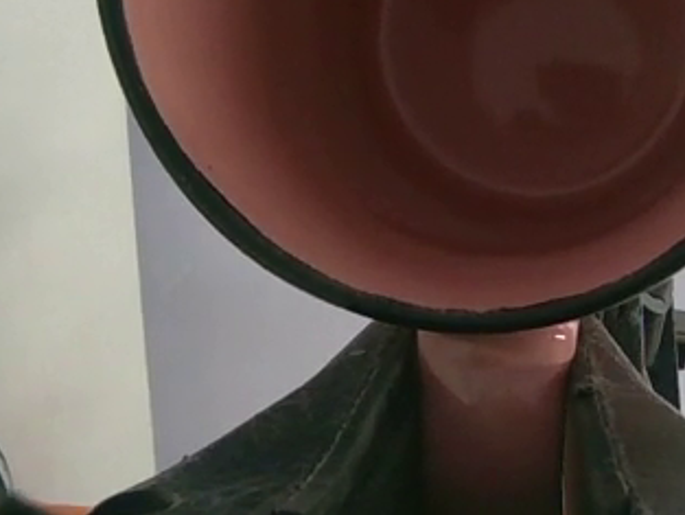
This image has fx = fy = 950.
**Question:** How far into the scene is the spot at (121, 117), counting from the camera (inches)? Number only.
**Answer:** 26.0

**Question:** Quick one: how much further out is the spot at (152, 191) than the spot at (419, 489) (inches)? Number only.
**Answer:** 23.5

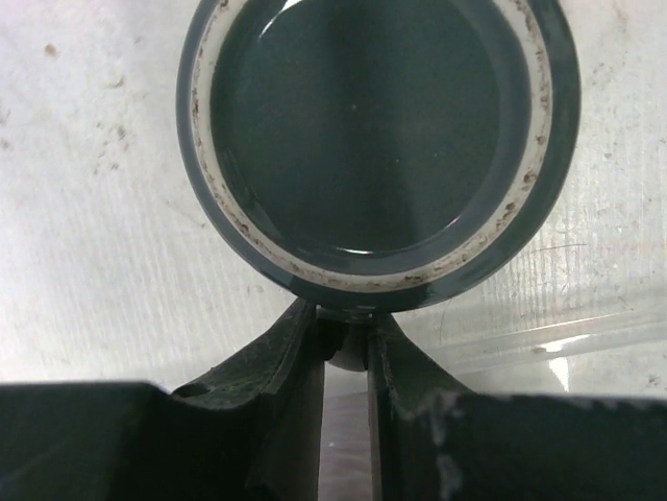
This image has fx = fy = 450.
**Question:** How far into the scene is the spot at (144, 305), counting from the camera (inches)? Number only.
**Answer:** 8.2

